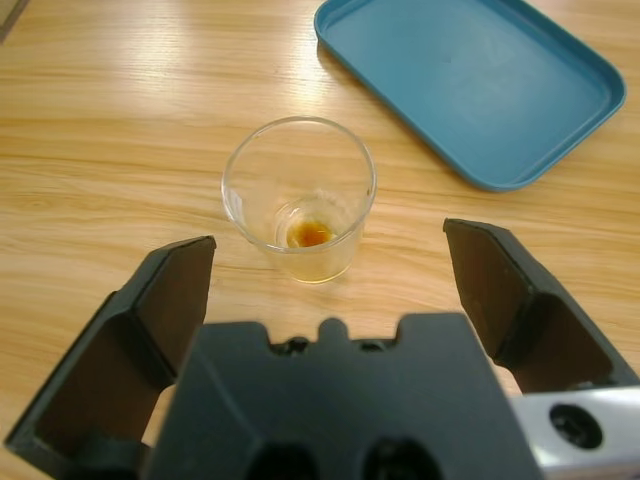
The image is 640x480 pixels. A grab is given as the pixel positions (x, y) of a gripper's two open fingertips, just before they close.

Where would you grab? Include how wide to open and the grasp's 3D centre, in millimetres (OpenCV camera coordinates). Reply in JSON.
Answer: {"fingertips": [[255, 249], [373, 218]], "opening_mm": 90, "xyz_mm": [-9, -18, 218]}

